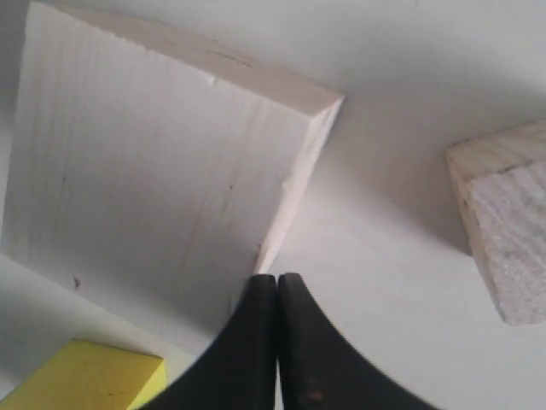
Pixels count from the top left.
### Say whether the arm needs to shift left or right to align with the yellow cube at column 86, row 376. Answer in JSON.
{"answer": "left"}

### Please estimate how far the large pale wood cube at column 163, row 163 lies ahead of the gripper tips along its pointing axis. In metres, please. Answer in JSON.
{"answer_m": 0.008}

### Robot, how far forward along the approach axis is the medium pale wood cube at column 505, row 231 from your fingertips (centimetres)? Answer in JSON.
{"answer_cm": 0.9}

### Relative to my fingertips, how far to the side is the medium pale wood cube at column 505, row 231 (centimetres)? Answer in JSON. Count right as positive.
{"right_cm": 6.6}

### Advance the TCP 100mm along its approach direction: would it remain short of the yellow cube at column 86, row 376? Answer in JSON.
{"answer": false}

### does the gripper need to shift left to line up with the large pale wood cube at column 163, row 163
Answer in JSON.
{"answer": true}

